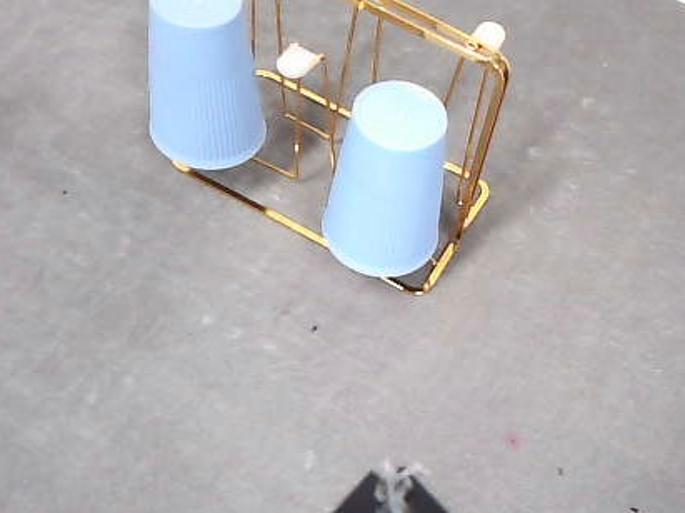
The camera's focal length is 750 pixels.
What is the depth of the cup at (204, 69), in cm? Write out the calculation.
Physical size ≈ 6.5 cm
Endpoints: (148, 71), (253, 68)
Apparent size = √((253 − 148)² + (71 − 68)²) = 105 px
Depth = focal length × physical size ÷ apparent size = 750 × 6.5 ÷ 105 = 46.4 cm
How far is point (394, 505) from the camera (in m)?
0.11
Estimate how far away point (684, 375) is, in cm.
54.7
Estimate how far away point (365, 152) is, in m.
0.43
